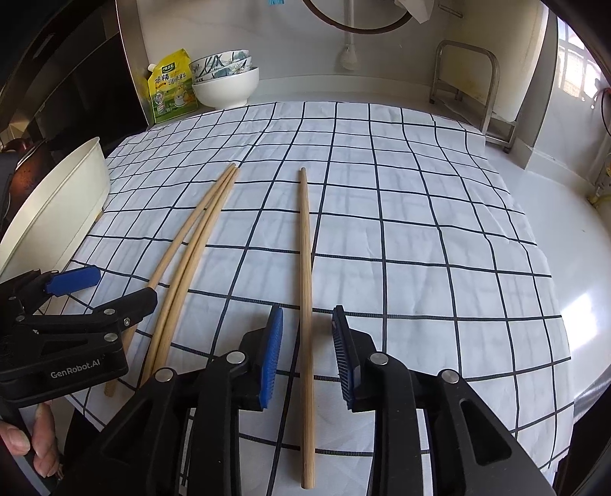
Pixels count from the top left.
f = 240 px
Prompt: What's the depth to the surface at column 482, row 223?
Response: Approximately 16.4 cm

Prompt: The surface at column 362, row 274 nearer to the lens than the surface at column 231, row 99?
Response: Yes

Prompt: How far does the camera sit from the surface at column 449, row 336?
Response: Approximately 11.5 cm

Prompt: What is the depth value of the surface at column 230, row 325?
Response: Approximately 12.9 cm

Prompt: 10 cm: is the surface at column 489, row 256 farther than that from the camera?
Response: Yes

